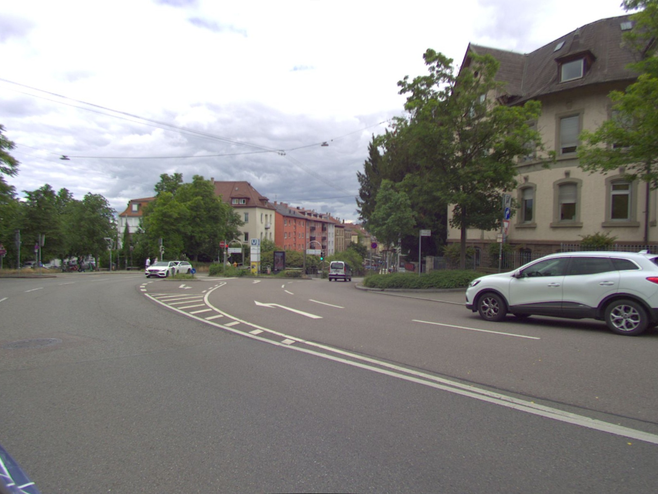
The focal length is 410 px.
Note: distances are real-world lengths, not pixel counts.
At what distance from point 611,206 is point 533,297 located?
16500 mm

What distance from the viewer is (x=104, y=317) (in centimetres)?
1022

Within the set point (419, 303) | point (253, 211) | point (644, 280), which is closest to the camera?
point (644, 280)

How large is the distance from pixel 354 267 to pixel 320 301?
49066 mm

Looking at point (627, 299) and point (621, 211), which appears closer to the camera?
point (627, 299)

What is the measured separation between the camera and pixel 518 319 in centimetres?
934

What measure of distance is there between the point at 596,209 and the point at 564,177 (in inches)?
91.1

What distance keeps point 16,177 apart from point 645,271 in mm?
32688

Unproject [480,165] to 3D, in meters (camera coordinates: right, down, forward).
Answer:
(7.84, -4.10, 21.48)

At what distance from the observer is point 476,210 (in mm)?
20604

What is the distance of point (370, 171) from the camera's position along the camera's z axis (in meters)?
33.8

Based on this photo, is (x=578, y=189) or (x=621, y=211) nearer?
(x=578, y=189)

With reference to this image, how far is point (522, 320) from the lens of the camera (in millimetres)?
9461

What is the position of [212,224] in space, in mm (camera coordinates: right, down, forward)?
(-16070, -2955, 56196)

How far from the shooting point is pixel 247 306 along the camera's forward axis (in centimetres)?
1321

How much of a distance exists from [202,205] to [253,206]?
23721 mm

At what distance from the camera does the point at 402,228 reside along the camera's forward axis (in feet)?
81.5

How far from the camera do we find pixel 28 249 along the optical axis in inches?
1641

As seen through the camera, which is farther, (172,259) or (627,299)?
(172,259)

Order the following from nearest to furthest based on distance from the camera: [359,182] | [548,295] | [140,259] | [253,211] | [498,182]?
1. [548,295]
2. [498,182]
3. [359,182]
4. [140,259]
5. [253,211]

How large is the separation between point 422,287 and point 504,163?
700 centimetres

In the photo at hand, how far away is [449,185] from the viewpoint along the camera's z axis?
19.8m

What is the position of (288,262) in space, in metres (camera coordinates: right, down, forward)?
(-4.44, 1.69, 45.16)
